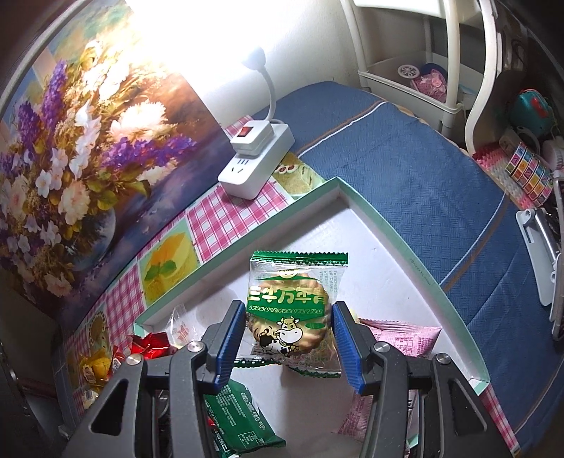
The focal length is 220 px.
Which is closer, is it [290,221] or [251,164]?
[290,221]

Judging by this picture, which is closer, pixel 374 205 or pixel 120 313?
pixel 374 205

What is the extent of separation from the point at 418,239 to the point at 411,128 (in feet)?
0.554

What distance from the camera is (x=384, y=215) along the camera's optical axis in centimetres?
19.4

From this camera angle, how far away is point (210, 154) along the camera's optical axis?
26.2 centimetres

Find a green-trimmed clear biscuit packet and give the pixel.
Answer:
(292, 306)

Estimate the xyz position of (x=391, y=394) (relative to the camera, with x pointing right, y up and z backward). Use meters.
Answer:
(0.033, -0.046, -0.050)

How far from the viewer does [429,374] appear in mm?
60

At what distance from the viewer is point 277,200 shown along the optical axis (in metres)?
0.243

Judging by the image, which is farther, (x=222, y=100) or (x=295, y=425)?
(x=222, y=100)

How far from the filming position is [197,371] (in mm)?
67

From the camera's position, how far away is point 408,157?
8.23 inches

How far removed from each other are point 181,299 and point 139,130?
219mm

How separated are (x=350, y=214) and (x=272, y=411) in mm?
200

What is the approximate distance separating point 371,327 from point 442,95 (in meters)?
0.490

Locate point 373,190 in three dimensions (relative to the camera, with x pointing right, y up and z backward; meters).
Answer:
(0.092, 0.060, -0.208)

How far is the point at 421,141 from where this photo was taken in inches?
8.32

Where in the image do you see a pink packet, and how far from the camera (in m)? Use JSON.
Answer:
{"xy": [405, 338], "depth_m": 0.118}

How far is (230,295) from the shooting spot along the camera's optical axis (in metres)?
0.211
